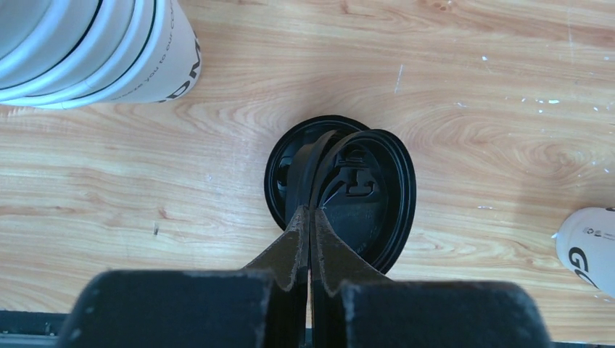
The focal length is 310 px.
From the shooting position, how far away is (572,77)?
25.3 cm

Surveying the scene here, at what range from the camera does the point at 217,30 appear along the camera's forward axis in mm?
227

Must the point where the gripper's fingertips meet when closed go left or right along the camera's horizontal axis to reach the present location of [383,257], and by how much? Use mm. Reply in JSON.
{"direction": "right", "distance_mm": 44}

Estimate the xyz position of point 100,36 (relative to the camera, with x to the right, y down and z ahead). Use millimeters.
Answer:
(-65, -43, 94)

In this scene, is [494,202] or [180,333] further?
[494,202]

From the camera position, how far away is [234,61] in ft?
0.757

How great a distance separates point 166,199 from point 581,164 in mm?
343

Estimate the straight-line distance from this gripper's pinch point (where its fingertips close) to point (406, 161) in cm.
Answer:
7.5

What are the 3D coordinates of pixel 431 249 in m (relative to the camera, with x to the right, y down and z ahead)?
(0.100, 0.061, 0.263)

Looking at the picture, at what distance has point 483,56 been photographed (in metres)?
0.245

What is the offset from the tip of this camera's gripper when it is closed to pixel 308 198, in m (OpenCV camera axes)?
(-0.001, -0.007, 0.003)

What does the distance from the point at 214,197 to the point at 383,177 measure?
131 millimetres

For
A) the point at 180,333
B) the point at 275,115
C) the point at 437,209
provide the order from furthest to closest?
1. the point at 437,209
2. the point at 275,115
3. the point at 180,333

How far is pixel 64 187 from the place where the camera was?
23.3 centimetres

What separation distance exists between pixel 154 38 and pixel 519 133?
268mm

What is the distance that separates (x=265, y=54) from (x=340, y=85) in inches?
2.39

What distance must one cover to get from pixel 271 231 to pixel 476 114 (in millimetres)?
189

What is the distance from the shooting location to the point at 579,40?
0.249 metres

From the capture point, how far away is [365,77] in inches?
9.45

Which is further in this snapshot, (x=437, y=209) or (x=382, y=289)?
(x=437, y=209)

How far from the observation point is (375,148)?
0.183m

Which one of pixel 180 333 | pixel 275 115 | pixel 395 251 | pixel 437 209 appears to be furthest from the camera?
pixel 437 209

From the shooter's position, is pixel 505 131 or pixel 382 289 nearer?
pixel 382 289

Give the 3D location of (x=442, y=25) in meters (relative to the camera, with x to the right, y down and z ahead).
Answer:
(0.099, -0.117, 0.239)

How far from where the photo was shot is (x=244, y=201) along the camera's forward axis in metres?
0.245

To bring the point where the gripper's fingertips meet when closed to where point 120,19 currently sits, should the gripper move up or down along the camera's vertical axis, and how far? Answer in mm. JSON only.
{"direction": "up", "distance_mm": 68}

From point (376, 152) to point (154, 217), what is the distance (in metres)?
0.176
